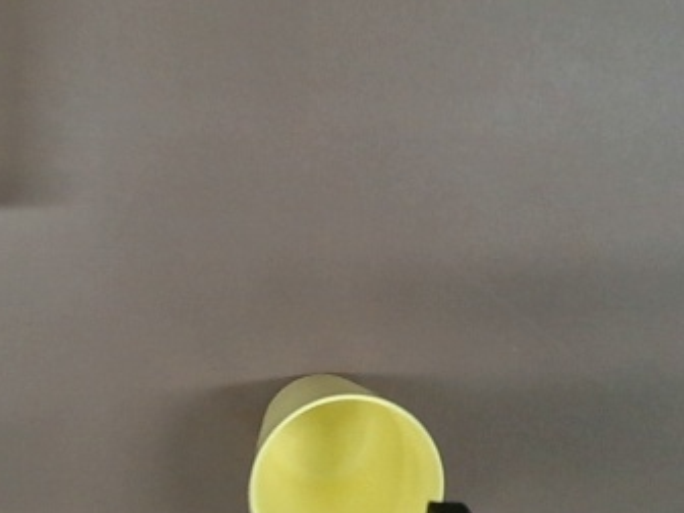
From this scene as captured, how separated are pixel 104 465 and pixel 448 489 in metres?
0.174

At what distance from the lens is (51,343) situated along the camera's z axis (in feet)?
1.222

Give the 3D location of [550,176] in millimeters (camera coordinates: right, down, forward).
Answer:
(102, -40, 405)

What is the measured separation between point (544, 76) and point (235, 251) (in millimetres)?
175

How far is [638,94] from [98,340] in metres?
0.293

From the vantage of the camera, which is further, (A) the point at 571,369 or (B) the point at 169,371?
(A) the point at 571,369

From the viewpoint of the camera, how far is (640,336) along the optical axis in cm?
41.9

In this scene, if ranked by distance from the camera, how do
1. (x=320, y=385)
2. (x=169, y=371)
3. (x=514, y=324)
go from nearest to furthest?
(x=320, y=385) < (x=169, y=371) < (x=514, y=324)

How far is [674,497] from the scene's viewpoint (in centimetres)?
42.8

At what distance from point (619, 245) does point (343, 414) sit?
162mm

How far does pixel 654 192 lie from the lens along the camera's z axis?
16.30 inches

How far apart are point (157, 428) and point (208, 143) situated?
14.3 cm

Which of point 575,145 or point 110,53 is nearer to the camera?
point 110,53

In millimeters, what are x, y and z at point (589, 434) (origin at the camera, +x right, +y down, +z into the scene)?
(124, 90, 418)

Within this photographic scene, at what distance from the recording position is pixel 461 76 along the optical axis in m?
0.395

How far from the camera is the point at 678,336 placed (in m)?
0.422

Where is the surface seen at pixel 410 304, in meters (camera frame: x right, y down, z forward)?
(0.033, 0.024, 0.399)

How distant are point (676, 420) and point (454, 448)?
0.115 metres

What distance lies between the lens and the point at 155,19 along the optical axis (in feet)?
1.212

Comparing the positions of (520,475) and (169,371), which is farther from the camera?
(520,475)

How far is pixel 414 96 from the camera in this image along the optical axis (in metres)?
0.392

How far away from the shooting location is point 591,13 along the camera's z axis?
1.320 feet

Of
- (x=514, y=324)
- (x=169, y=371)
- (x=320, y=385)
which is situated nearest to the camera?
(x=320, y=385)
